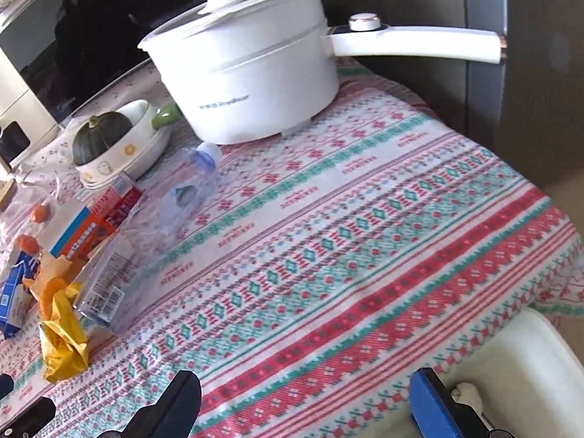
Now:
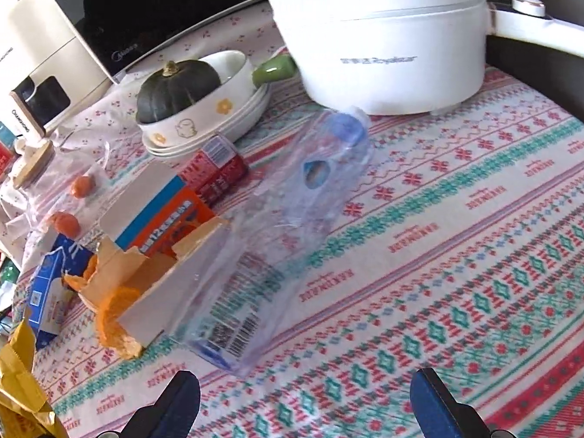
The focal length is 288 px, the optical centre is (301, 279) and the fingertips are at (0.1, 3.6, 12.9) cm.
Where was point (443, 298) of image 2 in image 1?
[245, 275]
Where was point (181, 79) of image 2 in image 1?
[99, 131]
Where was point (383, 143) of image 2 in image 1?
[236, 166]
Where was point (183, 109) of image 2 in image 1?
[101, 153]
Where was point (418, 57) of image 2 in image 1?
[252, 94]
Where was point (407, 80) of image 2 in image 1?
[248, 113]
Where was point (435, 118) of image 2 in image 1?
[283, 138]
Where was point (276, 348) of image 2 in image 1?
[143, 318]
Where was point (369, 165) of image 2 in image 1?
[222, 184]
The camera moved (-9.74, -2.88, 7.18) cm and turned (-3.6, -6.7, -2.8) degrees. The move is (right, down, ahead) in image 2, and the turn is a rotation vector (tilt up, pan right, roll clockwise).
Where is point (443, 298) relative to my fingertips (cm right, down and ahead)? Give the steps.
In image 1: (245, 275)
Lens distortion: too large to triangulate
Depth by eye ≈ 14.9 cm
Right of the camera ≈ 8.0 cm
Down from the camera ≈ 1.1 cm
From the fingertips = (right, down, depth) - fingertips = (8.0, 1.1, 14.9) - (0.1, 3.6, 12.9) = (7.9, -2.5, 2.0) cm
Between the fingers? no
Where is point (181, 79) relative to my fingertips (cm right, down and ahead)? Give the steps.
In image 1: (99, 131)
Lens distortion: too large to triangulate
Depth by eye ≈ 20.8 cm
Right of the camera ≈ -11.5 cm
Down from the camera ≈ -19.0 cm
From the fingertips = (right, down, depth) - fingertips = (-11.5, -19.0, 20.8) - (0.1, 3.6, 12.9) = (-11.6, -22.6, 7.9) cm
Between the fingers? no
